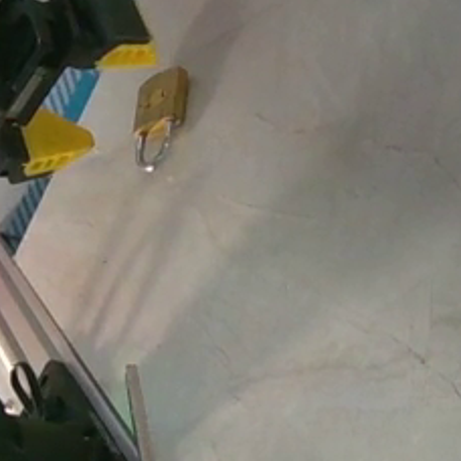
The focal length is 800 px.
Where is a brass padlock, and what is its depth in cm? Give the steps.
Position in the image: (160, 102)
Opposite edges: (153, 169), (165, 71)
Apparent size = √((165 - 153)² + (169 - 71)²) = 99 px
Actual size ≈ 7.0 cm
Depth = focal length · actual size / apparent size = 800 · 7.0 / 99 = 56.6 cm
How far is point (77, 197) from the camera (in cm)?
65.4
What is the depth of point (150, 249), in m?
0.547
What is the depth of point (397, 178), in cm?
39.2
